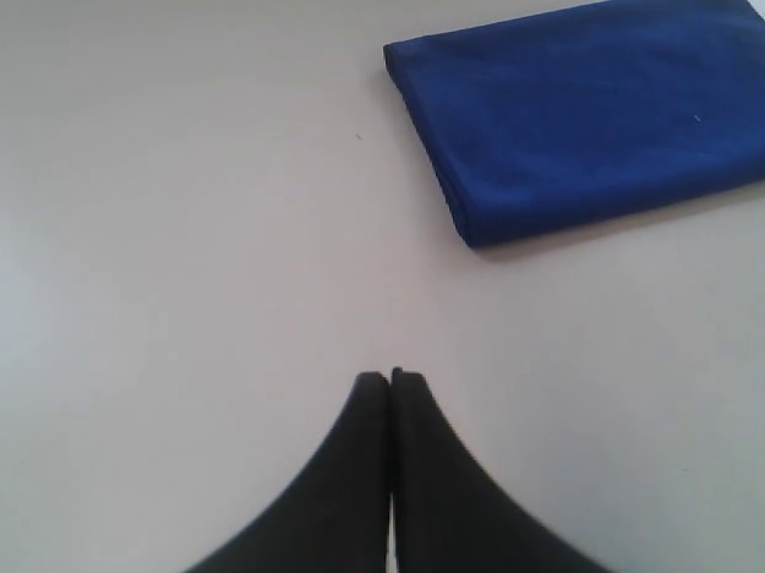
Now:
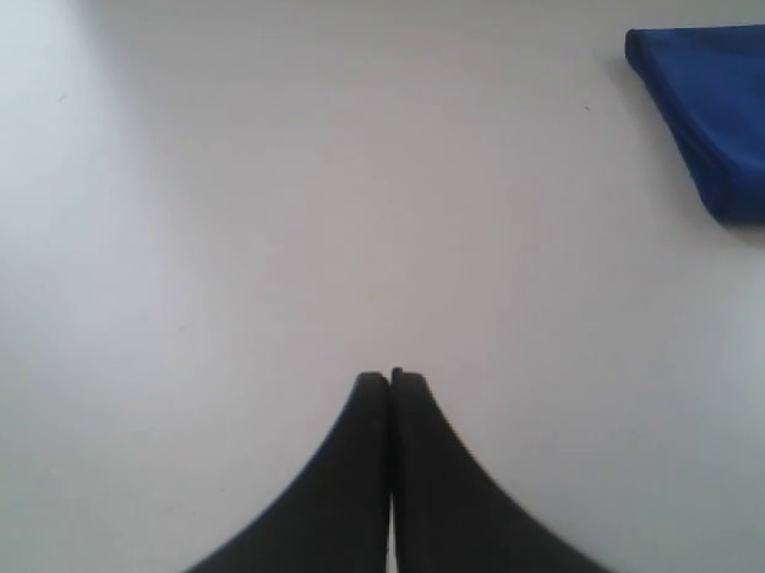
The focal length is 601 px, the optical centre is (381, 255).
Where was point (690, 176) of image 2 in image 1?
[447, 201]
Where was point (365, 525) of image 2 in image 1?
on the gripper
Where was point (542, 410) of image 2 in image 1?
hidden
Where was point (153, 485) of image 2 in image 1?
out of view
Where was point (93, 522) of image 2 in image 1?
out of view
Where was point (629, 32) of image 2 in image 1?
[385, 47]
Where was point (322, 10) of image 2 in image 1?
[81, 35]
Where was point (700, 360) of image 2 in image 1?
[460, 385]
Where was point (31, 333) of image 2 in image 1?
out of view
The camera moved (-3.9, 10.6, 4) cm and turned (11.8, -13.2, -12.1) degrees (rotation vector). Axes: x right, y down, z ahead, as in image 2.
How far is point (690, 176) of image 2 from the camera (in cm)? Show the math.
Same point in image 1: (447, 201)
Lens distortion: small
Corrected for the turn = (447, 201) rotated by (-11.8, 13.2, 12.1) degrees = (591, 357)
Shift in y = 357 - 176 = 181 px
Pixels from centre = 357 - 255 = 102 px
Depth = (focal length * move down - pixels from centre * move ahead) / shift = (601 * 10.6 - 102 * 4) / 181 = (6370.6 - 408) / 181 = 5962.6 / 181 = 32.9 cm
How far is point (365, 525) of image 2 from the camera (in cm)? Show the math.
Same point in image 1: it moves with the camera, so can't triangulate
Estimated depth ≈ 6.8 cm
